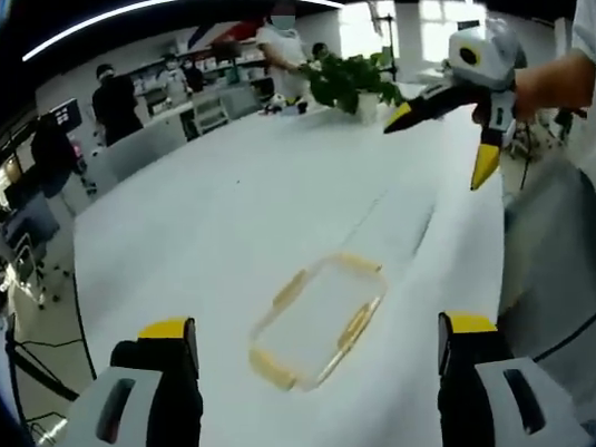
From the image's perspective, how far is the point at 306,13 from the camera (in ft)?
14.34

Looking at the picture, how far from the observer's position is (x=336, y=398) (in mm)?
195

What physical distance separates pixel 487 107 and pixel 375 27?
2214 mm

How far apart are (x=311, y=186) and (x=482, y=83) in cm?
39.4

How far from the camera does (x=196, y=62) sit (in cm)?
375.8

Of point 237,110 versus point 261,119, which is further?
point 237,110

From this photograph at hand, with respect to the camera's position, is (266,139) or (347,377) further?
(266,139)

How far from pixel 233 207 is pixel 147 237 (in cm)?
21.9

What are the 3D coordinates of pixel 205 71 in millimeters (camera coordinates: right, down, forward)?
(-2022, -3118, 3951)

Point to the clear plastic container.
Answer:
(320,318)

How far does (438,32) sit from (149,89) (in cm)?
601.1

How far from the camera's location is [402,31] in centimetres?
348.9

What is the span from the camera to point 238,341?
0.868 feet

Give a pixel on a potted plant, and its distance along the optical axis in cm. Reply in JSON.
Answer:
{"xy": [350, 77], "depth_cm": 69.3}

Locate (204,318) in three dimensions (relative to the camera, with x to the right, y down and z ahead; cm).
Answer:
(-13.3, 13.3, 29.6)

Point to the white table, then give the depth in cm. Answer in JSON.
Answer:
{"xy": [211, 220], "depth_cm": 47.3}

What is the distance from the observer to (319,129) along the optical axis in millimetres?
804

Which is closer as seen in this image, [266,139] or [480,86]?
[480,86]

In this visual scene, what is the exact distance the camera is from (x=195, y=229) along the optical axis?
1.503ft

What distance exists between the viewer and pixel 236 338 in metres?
0.27
